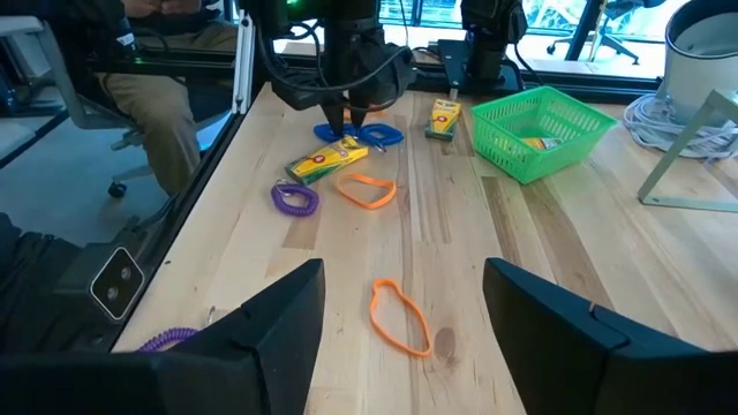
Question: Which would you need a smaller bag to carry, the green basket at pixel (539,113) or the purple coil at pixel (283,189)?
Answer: The purple coil

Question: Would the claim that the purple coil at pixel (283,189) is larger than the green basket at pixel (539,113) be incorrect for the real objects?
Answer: Yes

